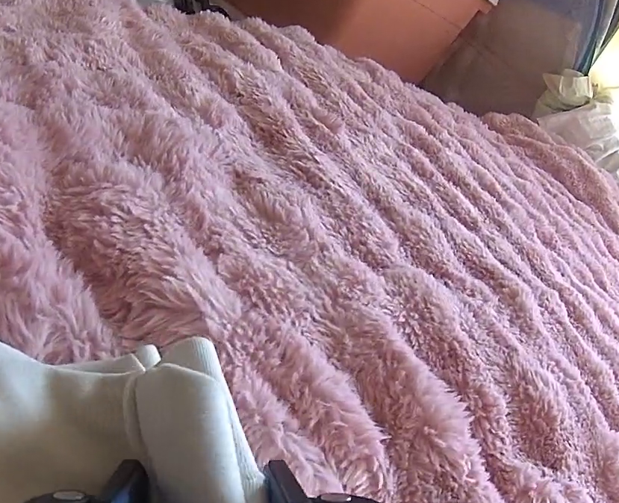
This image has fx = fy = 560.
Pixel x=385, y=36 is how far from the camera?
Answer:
~113 cm.
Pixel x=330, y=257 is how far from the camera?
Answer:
~31 cm.
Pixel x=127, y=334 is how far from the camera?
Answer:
~20 cm.
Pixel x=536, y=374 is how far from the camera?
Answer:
~35 cm.
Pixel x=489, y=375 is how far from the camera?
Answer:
~32 cm.
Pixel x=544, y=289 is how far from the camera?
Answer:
~49 cm.
